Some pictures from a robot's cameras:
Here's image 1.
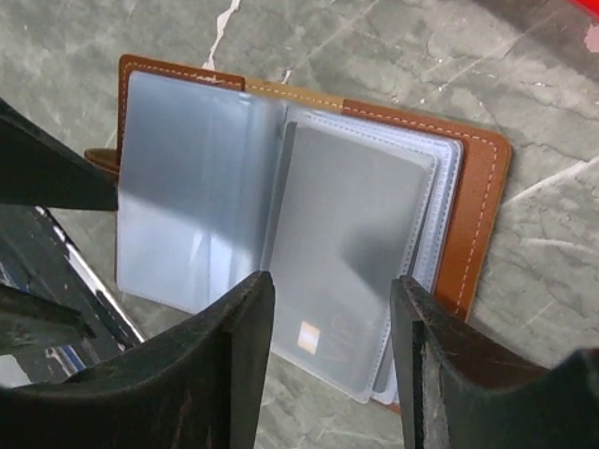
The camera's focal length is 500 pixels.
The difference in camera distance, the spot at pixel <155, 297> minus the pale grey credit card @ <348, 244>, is 0.053 metres.
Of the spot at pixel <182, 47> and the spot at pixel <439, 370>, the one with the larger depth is the spot at pixel <182, 47>.
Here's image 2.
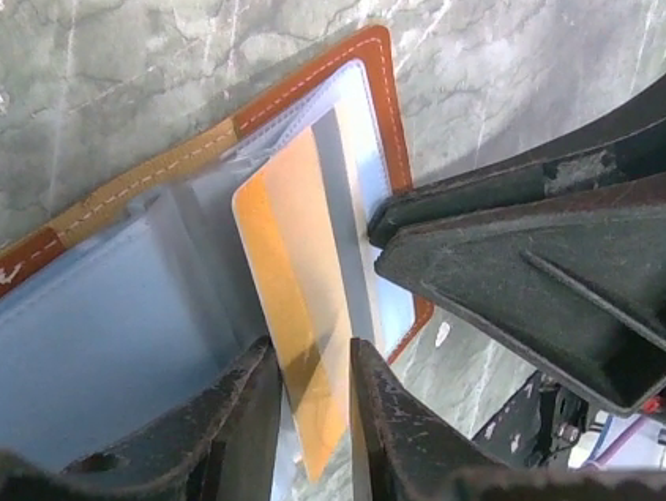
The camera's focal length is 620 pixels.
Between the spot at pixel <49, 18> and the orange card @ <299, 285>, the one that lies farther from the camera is the orange card @ <299, 285>.
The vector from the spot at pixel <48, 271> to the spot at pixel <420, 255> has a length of 0.085 metres.
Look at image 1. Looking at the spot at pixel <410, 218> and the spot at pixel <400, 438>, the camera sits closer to the spot at pixel <410, 218>.
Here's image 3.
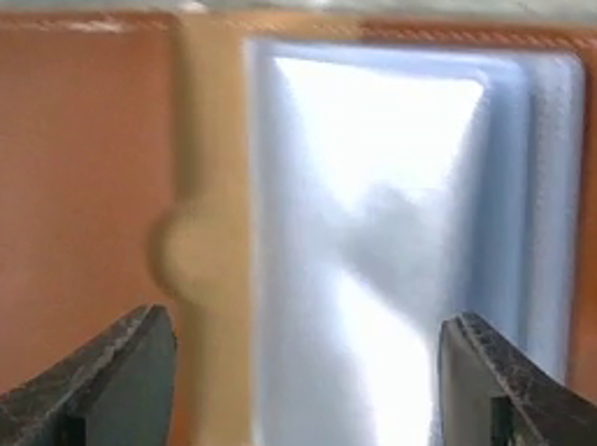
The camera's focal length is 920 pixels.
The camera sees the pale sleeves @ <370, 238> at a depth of 0.172 metres.
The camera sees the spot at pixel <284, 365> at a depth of 0.199 metres.
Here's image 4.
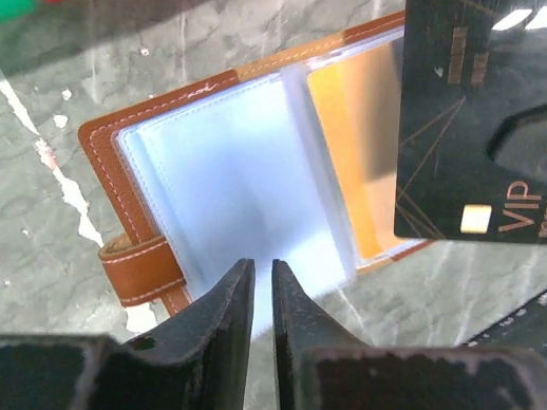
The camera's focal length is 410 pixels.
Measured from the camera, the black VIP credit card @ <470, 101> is 0.115 metres away.
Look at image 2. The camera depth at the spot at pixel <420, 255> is 0.155 metres.
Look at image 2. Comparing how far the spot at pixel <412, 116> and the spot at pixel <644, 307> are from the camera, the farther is the spot at pixel <412, 116>.
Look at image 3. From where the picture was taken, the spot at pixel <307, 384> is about 0.194 metres away.
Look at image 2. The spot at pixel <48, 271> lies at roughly 0.112 metres from the camera.
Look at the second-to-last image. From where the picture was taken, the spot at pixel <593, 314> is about 0.164 metres away.
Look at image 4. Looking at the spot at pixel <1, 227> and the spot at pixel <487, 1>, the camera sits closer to the spot at pixel <487, 1>.
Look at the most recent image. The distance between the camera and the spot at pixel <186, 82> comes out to 0.147 metres.
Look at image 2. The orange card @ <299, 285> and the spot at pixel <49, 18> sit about 0.073 metres from each other.
